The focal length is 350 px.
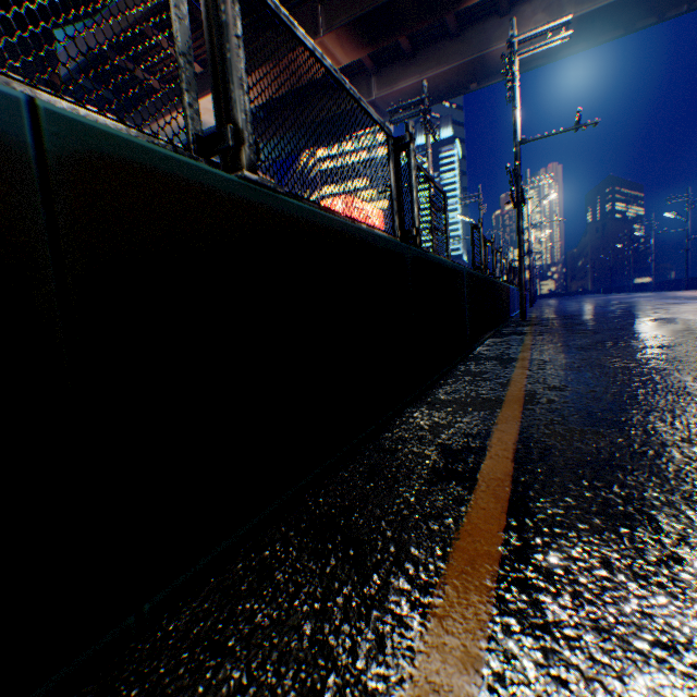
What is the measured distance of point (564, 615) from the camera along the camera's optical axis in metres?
0.85

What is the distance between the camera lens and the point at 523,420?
7.28 ft

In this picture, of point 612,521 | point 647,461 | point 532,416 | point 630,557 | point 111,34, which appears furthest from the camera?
point 111,34

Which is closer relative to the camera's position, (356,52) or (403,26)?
(403,26)

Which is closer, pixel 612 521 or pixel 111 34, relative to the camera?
pixel 612 521

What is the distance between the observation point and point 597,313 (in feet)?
41.0

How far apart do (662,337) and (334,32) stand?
1699 cm

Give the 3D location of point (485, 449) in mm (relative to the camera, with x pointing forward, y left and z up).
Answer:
(1846, -724, -534)

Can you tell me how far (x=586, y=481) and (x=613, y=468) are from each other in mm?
199

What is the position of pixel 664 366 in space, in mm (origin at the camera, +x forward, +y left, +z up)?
(3361, -3051, -173)

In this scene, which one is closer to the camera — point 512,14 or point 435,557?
point 435,557

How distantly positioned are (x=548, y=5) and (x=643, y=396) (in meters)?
21.3

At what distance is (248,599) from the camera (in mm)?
985

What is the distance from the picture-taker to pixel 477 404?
266cm

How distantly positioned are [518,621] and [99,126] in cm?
169

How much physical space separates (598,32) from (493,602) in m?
24.1

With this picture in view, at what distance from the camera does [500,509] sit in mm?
1305

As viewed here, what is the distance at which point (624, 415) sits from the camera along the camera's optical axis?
2.16 m

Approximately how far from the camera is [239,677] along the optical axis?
0.77 meters

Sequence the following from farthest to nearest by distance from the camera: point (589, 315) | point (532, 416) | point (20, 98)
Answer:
point (589, 315) → point (532, 416) → point (20, 98)

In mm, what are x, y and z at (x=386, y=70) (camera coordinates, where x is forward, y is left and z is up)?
(19094, -2059, 15245)

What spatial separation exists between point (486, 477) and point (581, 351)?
4031 mm

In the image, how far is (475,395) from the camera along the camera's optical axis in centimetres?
291
